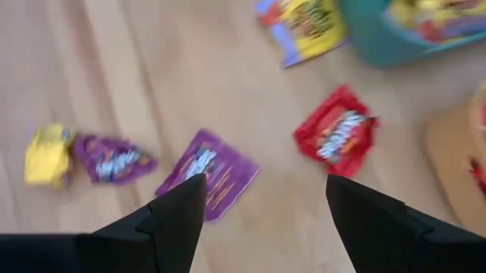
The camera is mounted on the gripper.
Question: Width across the yellow packet @ (48, 159), please. Answer in cm. Round it. Format: JSON
Answer: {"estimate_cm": 4}

Question: What distance is there between the red candy packet @ (332, 136) and the purple candy packet @ (209, 158), in cm? Round it. Format: JSON
Answer: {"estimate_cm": 12}

Question: Estimate the camera's range to the purple candy packet @ (209, 158). Answer in cm. Round it. Format: JSON
Answer: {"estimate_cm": 25}

Question: I'm curious how wide the red candy packet @ (332, 136) is. Answer in cm. Round it. Format: JSON
Answer: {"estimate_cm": 6}

Question: What would the yellow packet @ (48, 159) measure tip to tip, in cm? Round it. Format: JSON
Answer: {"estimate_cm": 6}

Question: Tell me how far into the scene the red candy packet @ (332, 136) sits, measured from the camera. Answer in cm. Round it. Format: JSON
Answer: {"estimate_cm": 23}

